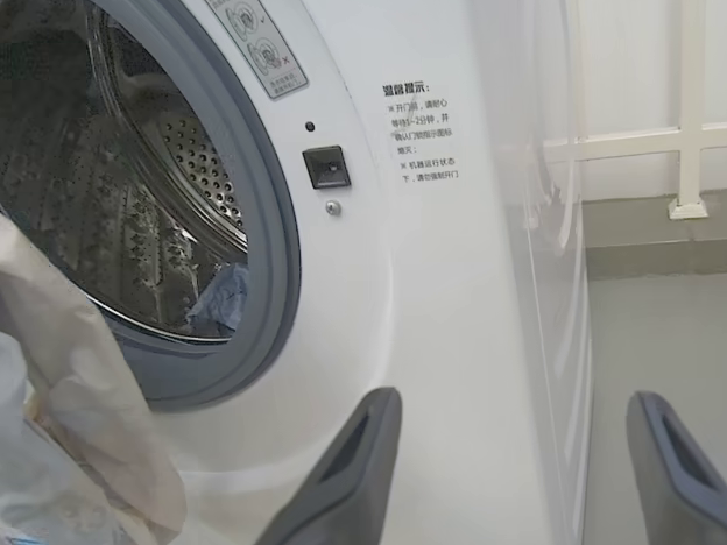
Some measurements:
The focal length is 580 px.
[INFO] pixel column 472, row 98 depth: 25.6 cm
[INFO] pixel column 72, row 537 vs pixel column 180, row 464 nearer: pixel column 72, row 537
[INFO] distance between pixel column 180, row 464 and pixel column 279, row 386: 14.5 cm
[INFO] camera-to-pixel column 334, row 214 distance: 33.6 cm
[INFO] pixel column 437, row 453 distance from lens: 37.4 cm
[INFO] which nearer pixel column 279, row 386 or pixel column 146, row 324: pixel column 279, row 386
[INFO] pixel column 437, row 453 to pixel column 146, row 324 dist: 31.5 cm
